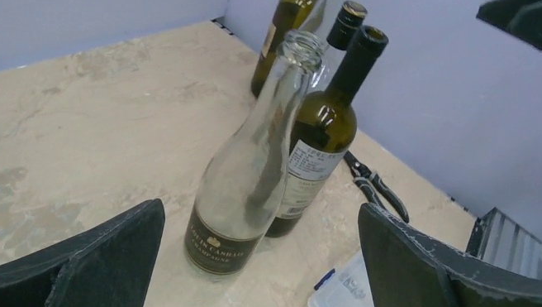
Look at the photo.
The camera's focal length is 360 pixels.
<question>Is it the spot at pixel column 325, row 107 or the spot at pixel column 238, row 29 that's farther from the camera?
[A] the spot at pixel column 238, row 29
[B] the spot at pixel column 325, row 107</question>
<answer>A</answer>
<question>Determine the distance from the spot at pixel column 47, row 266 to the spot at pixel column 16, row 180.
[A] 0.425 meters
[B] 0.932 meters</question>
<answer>A</answer>
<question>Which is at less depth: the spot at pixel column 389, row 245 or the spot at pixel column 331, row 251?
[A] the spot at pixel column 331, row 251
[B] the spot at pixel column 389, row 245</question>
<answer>B</answer>
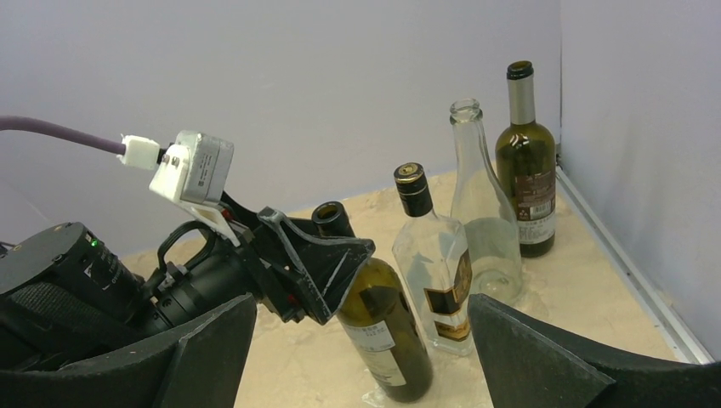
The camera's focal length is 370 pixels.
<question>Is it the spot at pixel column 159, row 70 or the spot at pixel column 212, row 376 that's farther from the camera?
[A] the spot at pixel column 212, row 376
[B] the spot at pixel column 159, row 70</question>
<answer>B</answer>
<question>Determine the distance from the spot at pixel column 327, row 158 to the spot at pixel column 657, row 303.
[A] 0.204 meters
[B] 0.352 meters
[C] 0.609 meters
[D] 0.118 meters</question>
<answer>C</answer>
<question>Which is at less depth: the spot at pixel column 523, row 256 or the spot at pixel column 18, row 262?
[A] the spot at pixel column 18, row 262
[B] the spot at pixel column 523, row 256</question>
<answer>A</answer>
